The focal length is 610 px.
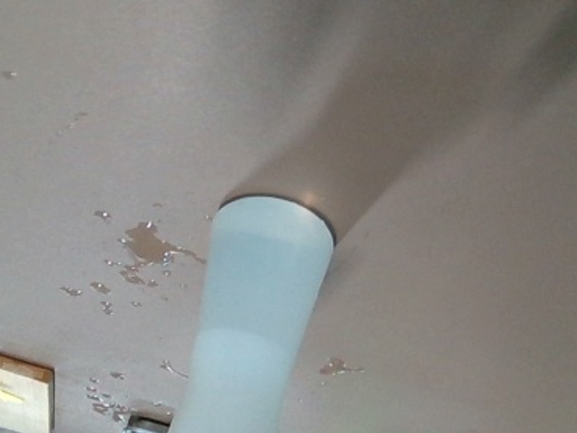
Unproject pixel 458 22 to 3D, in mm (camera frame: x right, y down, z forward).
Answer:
(61, -70, 219)

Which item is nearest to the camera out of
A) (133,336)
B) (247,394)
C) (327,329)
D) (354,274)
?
(247,394)

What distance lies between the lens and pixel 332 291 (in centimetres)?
40.0

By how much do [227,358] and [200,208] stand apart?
0.326 ft

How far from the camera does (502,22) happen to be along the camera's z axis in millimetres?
216

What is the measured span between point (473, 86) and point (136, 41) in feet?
0.457

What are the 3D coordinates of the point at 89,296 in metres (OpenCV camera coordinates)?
(-0.158, 0.064, 0.480)

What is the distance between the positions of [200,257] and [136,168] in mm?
89

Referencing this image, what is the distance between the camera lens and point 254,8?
0.231 m

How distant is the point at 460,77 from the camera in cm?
23.9

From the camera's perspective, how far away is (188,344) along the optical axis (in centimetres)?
52.6

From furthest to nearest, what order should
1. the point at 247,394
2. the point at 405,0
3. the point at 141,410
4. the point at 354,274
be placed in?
the point at 141,410
the point at 354,274
the point at 247,394
the point at 405,0

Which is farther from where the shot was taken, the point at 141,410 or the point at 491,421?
the point at 141,410

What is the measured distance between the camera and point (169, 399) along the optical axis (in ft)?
2.212

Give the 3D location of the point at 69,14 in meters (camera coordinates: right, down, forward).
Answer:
(-0.090, -0.083, 0.250)

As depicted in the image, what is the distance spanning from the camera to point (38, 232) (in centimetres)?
40.9

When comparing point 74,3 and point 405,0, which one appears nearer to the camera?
point 405,0

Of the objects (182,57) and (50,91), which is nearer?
(182,57)

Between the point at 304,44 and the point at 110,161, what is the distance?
5.51 inches

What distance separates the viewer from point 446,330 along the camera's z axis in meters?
0.413

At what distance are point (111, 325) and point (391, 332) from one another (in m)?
0.247

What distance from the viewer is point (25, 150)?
0.334 m

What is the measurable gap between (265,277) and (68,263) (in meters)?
0.201
